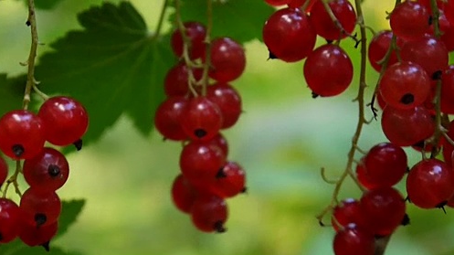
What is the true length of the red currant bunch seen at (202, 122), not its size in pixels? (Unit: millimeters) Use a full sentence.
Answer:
Tip to tip, the red currant bunch seen at (202, 122) measures about 40 millimetres.
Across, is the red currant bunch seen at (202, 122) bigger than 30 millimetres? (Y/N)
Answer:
N.
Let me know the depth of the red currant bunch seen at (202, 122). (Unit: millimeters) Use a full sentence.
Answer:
The range from the camera to the red currant bunch seen at (202, 122) is 221 millimetres.
